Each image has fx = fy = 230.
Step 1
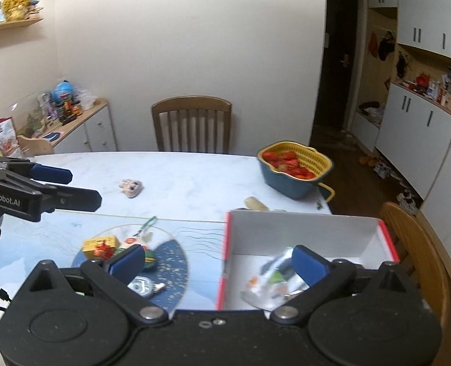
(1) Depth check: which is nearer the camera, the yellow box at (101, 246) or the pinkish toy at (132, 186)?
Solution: The yellow box.
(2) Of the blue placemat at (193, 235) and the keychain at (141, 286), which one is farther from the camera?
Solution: The blue placemat.
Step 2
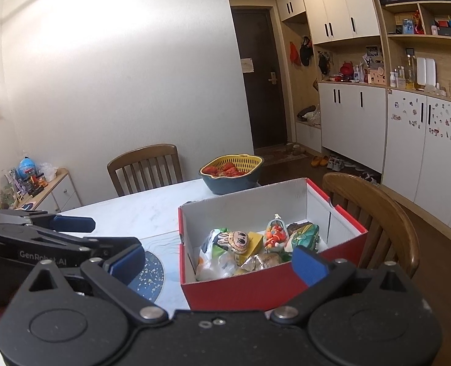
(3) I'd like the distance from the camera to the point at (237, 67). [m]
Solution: About 1.37 meters.
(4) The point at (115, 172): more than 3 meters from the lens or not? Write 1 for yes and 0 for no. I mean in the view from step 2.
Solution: 0
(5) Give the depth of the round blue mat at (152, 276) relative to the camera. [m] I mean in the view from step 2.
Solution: About 0.43 meters.
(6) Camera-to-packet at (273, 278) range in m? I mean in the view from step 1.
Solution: About 0.32 meters.
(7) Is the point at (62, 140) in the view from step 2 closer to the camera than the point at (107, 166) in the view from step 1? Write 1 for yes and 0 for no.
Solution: 0
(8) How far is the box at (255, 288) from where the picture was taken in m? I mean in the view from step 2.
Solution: About 0.29 meters.
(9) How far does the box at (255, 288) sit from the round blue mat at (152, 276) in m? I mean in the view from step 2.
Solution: About 0.24 meters.
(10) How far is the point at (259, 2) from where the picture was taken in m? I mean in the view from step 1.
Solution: About 0.94 meters.
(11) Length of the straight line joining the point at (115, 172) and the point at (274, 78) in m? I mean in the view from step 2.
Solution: About 2.64 meters.
